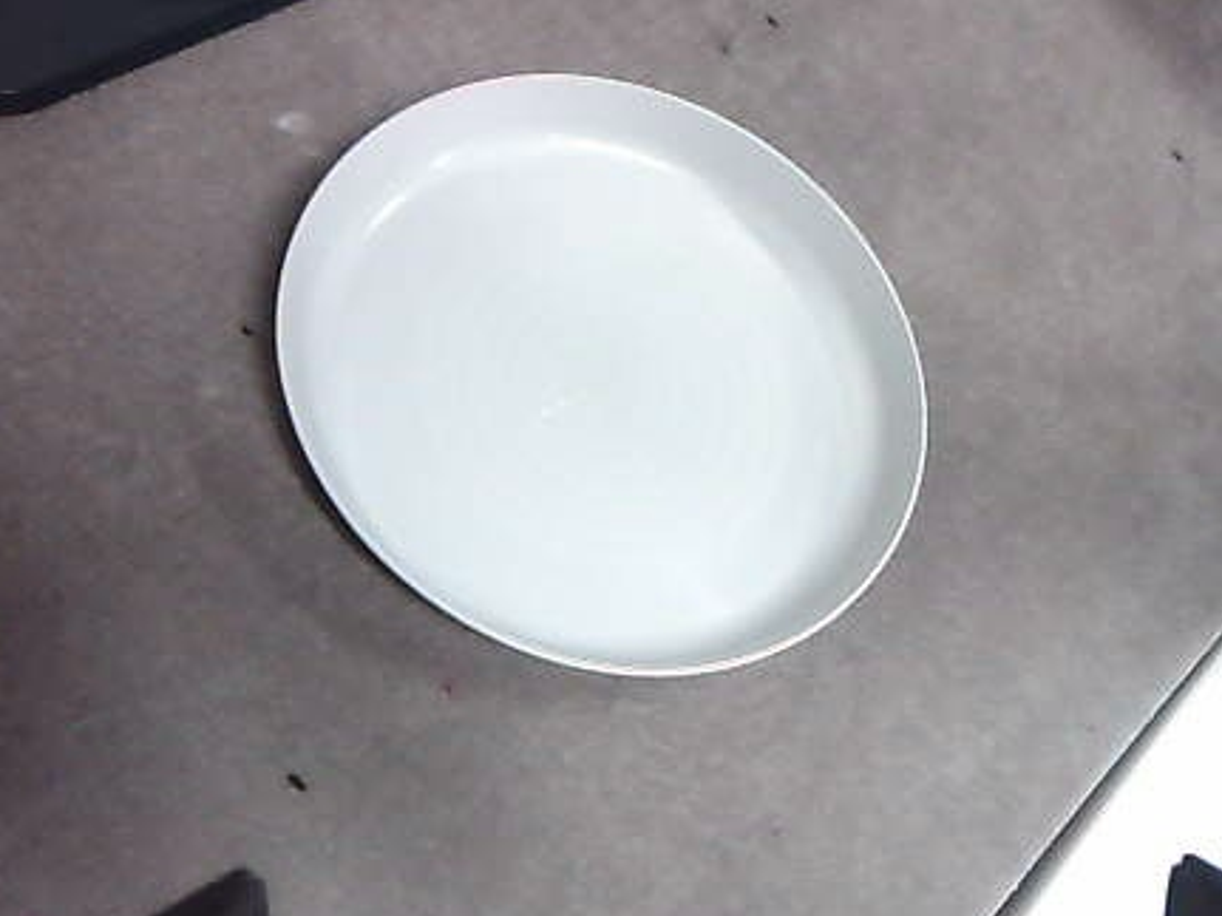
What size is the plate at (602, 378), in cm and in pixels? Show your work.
True size ~ 18.8 cm
Edge pixels: (289, 241), (914, 509)
Size in pixels = sqrt((914 - 289)**2 + (509 - 241)**2) = 680 px
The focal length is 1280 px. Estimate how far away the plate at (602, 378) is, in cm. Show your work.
Distance = focal length * true size / size in pixels = 1280 * 18.8 / 680 = 35.4 cm
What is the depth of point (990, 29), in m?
0.482
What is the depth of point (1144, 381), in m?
0.448
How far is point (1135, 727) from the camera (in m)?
0.399
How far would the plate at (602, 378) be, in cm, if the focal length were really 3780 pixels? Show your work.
Distance = focal length * true size / size in pixels = 3780 * 18.8 / 680 = 104.5 cm
